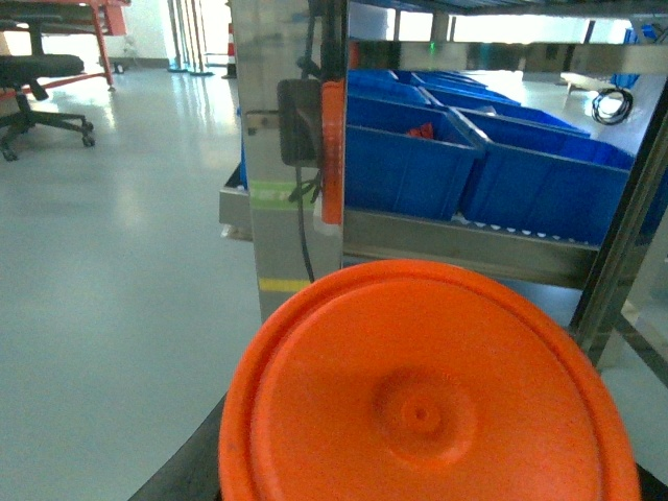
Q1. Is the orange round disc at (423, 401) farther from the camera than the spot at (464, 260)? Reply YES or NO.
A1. NO

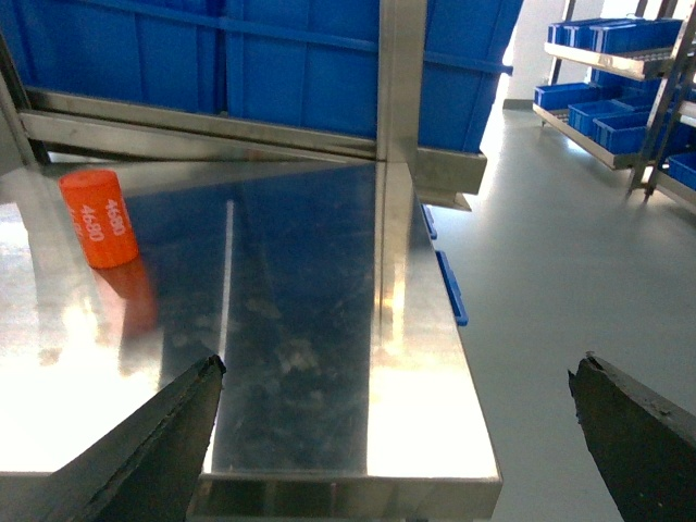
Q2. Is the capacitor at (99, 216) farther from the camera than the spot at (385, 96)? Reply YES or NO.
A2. NO

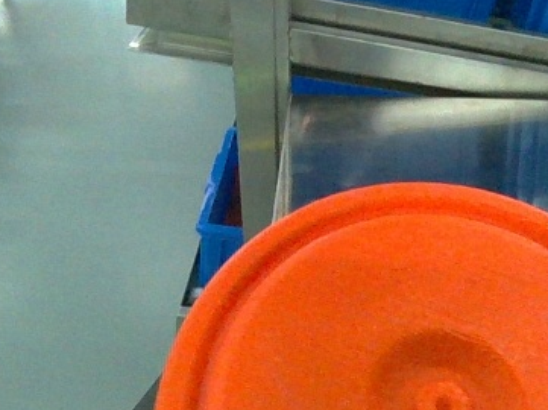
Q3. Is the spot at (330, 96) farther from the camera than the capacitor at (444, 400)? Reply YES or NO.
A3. YES

